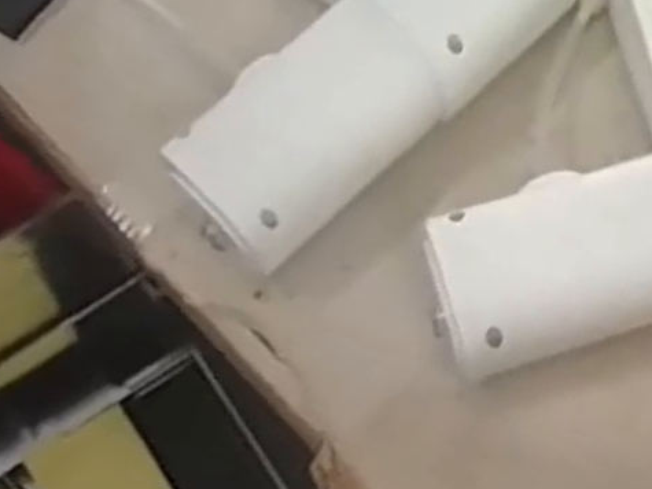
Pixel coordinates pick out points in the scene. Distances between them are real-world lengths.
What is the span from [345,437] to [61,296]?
0.652m

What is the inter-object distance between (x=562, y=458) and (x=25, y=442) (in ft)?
2.983

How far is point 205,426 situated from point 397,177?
2.669 feet

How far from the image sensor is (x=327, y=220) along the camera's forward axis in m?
0.458

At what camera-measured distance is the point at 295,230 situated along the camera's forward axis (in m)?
0.447

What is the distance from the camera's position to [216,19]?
523 millimetres

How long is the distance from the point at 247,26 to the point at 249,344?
15.5 centimetres

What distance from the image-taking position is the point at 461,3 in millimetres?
449

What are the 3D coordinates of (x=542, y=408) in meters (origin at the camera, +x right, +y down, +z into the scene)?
(0.090, 0.068, 0.438)

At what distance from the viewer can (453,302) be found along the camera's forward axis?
0.399 metres

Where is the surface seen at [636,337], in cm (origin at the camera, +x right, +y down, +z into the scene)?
(13.1, 3.9, 44.1)

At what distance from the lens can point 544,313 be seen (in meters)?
0.400

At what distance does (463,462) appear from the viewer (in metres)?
0.433

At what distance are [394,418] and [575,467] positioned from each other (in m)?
0.078

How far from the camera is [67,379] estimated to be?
121.7 centimetres

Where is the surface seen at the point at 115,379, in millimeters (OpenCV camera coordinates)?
(-228, 149, 1242)

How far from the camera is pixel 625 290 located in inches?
15.65

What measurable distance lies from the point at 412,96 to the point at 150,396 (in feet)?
2.795
